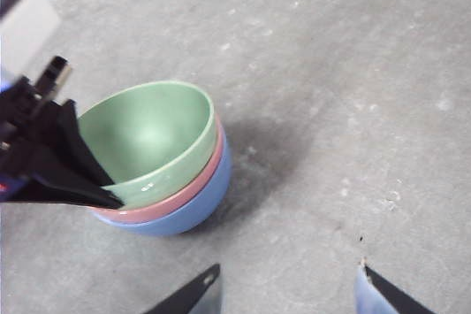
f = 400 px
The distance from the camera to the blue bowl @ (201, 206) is 36 cm.
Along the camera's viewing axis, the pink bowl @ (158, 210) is 33 cm out.
